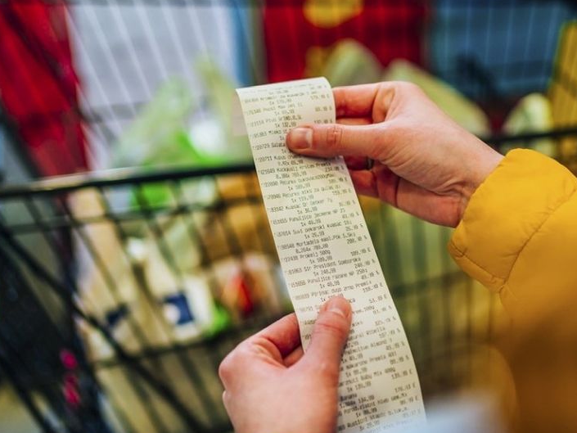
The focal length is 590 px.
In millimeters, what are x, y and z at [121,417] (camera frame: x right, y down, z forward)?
(-255, 309, 922)

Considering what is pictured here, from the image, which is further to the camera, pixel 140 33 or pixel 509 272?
pixel 140 33

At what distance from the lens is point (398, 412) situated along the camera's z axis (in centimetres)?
43

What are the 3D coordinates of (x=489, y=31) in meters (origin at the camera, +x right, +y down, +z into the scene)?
(0.55, -0.50, 1.58)

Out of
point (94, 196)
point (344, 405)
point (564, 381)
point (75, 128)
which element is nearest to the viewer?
point (564, 381)

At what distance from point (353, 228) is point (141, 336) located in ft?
1.71

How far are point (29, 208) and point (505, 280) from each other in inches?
18.4

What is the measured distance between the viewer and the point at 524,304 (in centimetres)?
44

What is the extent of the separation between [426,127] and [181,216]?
1.83 ft

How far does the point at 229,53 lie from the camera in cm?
160

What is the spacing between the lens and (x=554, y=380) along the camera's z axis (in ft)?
0.79

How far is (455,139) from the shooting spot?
1.72 ft

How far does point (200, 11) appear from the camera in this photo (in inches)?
62.3

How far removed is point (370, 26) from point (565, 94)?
540 millimetres

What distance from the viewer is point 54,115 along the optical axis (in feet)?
4.13

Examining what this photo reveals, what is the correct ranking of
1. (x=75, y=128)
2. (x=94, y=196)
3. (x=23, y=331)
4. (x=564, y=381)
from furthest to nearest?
1. (x=75, y=128)
2. (x=94, y=196)
3. (x=23, y=331)
4. (x=564, y=381)

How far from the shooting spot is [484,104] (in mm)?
1453

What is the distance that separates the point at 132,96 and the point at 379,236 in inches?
35.2

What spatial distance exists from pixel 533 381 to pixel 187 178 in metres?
0.45

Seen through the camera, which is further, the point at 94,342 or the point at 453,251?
the point at 94,342

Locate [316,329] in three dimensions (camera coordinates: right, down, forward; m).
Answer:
(0.02, 0.08, 0.43)

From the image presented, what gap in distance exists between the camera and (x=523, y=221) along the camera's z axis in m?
0.47

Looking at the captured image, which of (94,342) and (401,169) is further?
(94,342)
